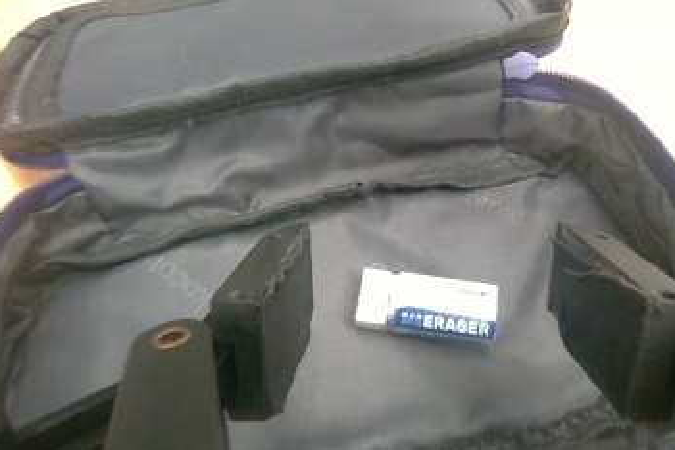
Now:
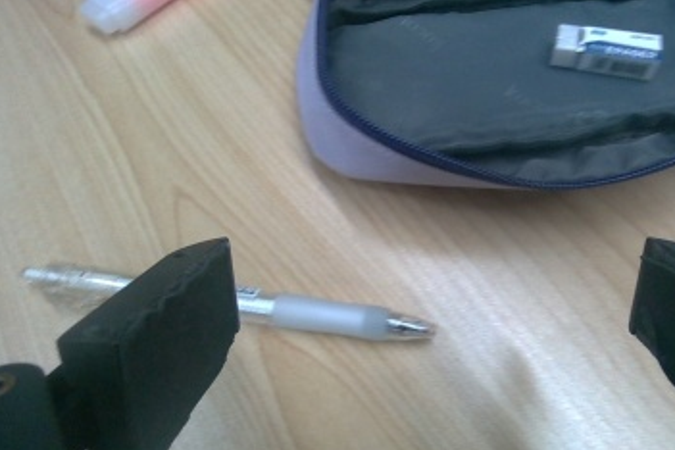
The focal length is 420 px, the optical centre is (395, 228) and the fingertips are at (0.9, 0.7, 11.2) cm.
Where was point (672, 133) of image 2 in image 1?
out of view
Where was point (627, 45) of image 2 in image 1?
[451, 313]
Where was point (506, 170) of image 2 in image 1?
out of view
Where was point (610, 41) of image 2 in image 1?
[428, 306]
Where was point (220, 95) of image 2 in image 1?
out of view
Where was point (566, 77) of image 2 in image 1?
[376, 352]
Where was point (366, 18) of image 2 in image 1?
[96, 266]
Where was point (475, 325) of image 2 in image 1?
out of view
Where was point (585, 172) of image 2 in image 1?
out of view
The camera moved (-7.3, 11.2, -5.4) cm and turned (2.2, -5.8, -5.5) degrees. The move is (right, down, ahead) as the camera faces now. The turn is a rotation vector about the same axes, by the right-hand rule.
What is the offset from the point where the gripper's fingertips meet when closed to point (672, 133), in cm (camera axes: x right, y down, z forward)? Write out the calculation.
Same point in image 1: out of view, so can't triangulate
Estimated depth ≈ 16.2 cm
Right of the camera = (x - centre x) · depth / focal length = (672 - 395) · 16.2 / 420 = 10.7 cm
Down from the camera = (y - centre y) · depth / focal length = (133 - 228) · 16.2 / 420 = -3.7 cm
Offset = (right, down, depth) - fingertips = (10.7, -3.7, 16.2) - (0.9, 0.7, 11.2) = (9.8, -4.4, 5.0) cm
If I closed now, would that point be between the fingertips? no
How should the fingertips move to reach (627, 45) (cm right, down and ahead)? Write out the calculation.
Same point in image 1: (451, 313)
Lens distortion: small
Corrected for the turn = (451, 313) rotated by (-2.2, 5.8, 5.5) degrees = (486, 339)
Disparity in y = 339 - 45 = 294 px
Pixels from centre = 339 - 228 = 111 px
Depth = (focal length · move down - pixels from centre · move ahead) / disparity = (420 · 11.2 - 111 · (-5.4)) / 294 = (4704 - (-599.4)) / 294 = 5303.4 / 294 = 18.0 cm
Right of the camera ≈ 10.1 cm
Down from the camera ≈ -7.9 cm
Offset = (right, down, depth) - fingertips = (10.1, -7.9, 18.0) - (0.9, 0.7, 11.2) = (9.2, -8.6, 6.8) cm
If I closed now, would that point be between the fingertips? no
